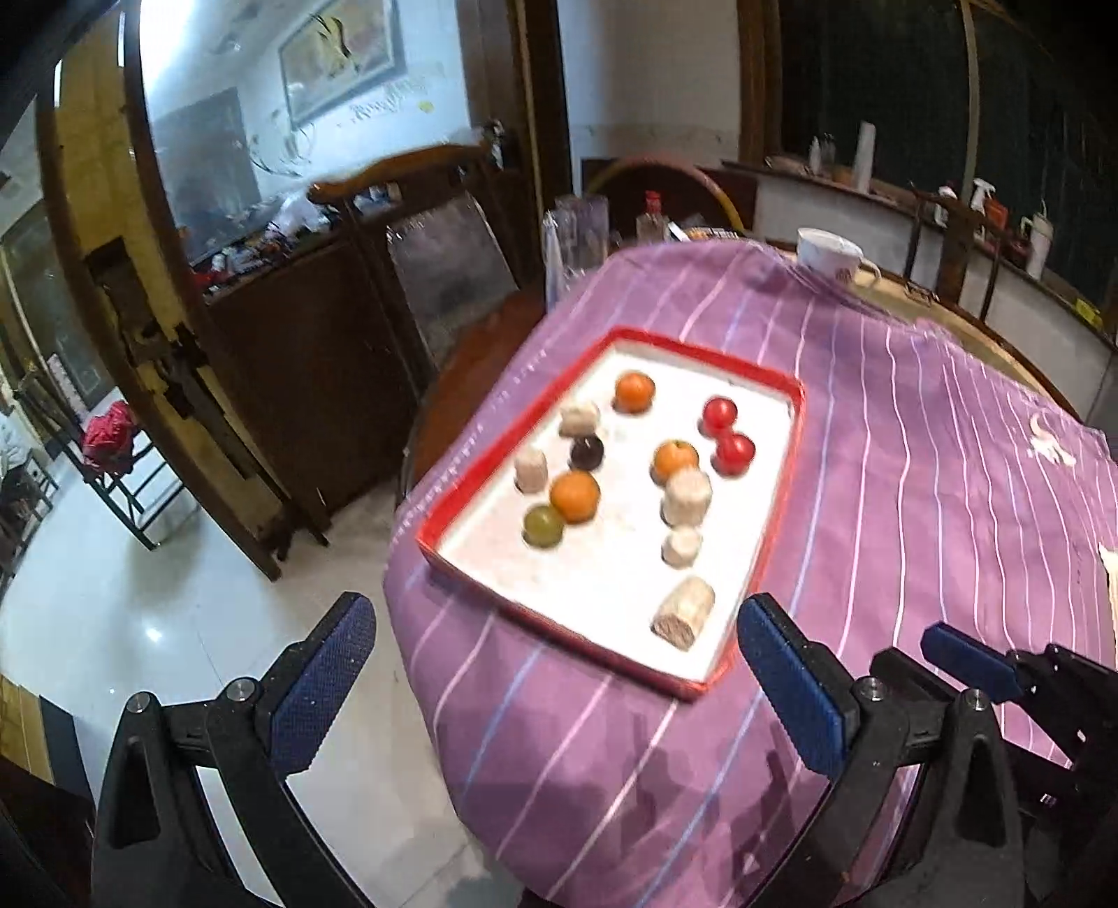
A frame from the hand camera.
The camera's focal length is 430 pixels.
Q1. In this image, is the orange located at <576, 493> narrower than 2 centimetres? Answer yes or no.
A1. no

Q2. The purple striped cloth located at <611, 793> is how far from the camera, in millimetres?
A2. 177 millimetres from the camera.

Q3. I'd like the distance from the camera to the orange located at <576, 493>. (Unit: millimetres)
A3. The orange located at <576, 493> sits about 282 millimetres away.

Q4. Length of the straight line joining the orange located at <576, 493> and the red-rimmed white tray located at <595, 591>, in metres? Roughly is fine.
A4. I'd say 0.07 metres.

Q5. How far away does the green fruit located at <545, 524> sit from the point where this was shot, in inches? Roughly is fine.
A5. It's about 11 inches away.

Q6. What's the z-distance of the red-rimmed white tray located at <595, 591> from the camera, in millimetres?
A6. 260 millimetres or so.

